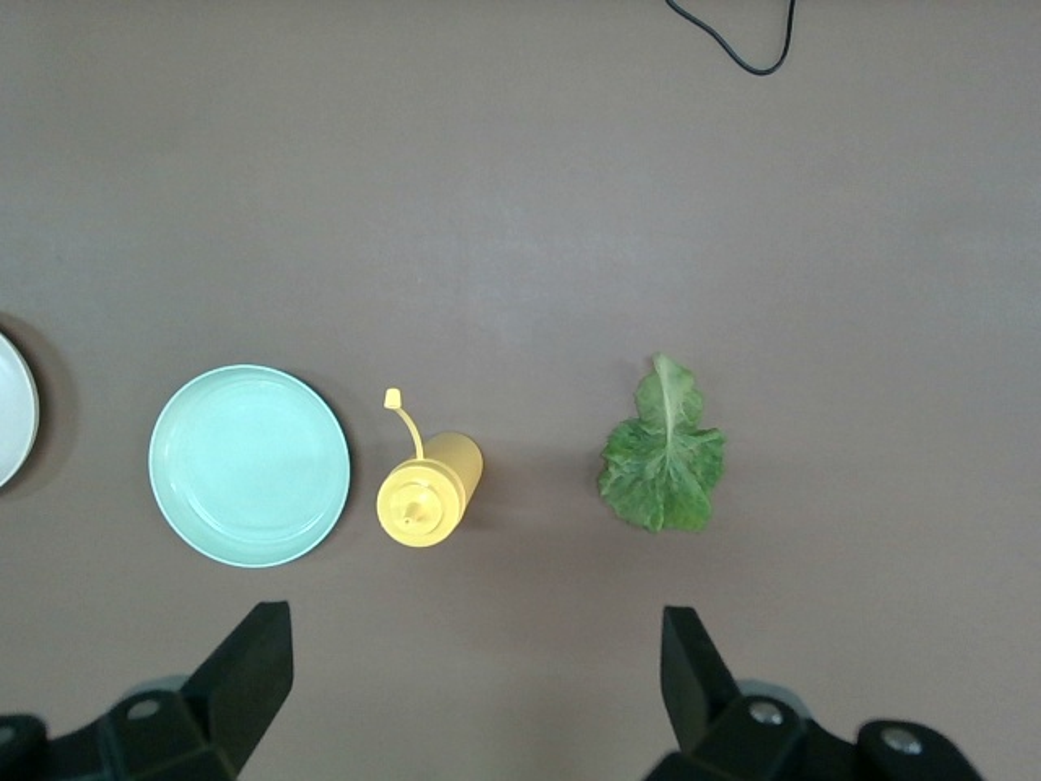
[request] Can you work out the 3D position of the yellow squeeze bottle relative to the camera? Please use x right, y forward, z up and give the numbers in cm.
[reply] -7.1, 44.9, -7.4
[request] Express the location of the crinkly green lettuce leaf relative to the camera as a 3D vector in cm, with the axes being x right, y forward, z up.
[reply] 13.1, 59.6, -6.6
